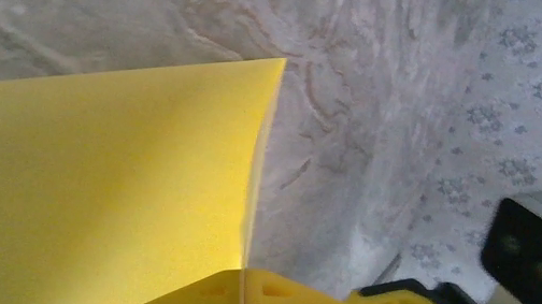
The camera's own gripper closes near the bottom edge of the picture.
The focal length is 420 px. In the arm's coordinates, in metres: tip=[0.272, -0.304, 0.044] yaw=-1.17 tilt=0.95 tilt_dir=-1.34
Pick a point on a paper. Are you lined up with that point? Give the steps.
Paper: pixel (107, 186)
Where the gripper would land if lowered straight down: (149, 237)
Gap right in the picture ~ -0.009 m
Gap up in the picture ~ 0.023 m
Picture right, in the arm's axes = (cos(yaw), sin(yaw)) = (cos(-1.17), sin(-1.17)) = (0.390, -0.921)
Picture up, in the arm's axes = (-sin(yaw), cos(yaw)) = (0.921, 0.390)
Move = gap right * picture right + gap up * picture up = -0.009 * (0.390, -0.921) + 0.023 * (0.921, 0.390) = (0.018, 0.017) m
New position = tip + move = (0.272, -0.304) + (0.018, 0.017) = (0.290, -0.287) m
Length of the move = sqrt(0.018**2 + 0.017**2) = 0.025 m
Lined up (within 0.02 m)? 0.025 >= 0.02, so no
